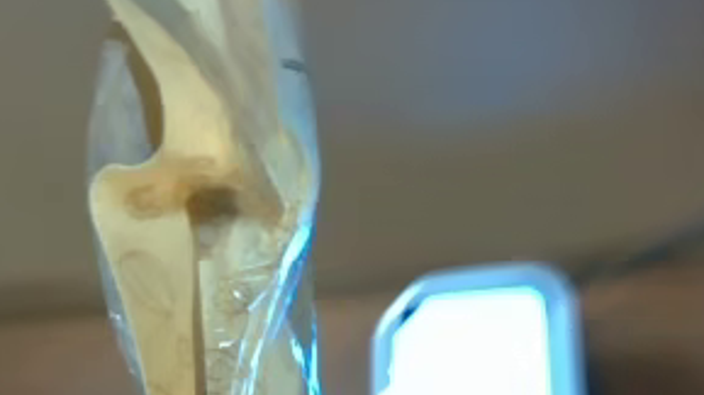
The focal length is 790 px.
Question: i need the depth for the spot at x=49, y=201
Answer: The spot at x=49, y=201 sits about 54.6 cm away.

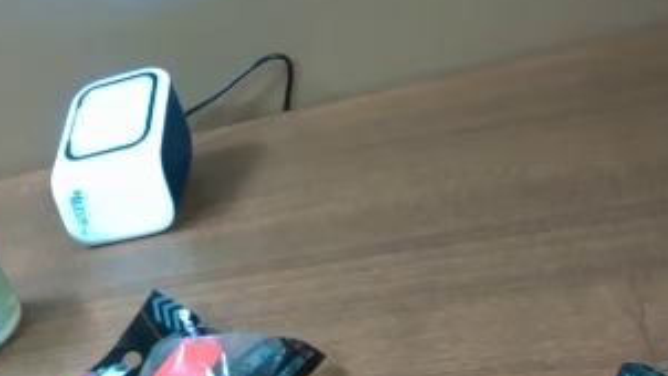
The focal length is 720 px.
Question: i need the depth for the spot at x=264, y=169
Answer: The spot at x=264, y=169 sits about 56.5 cm away.

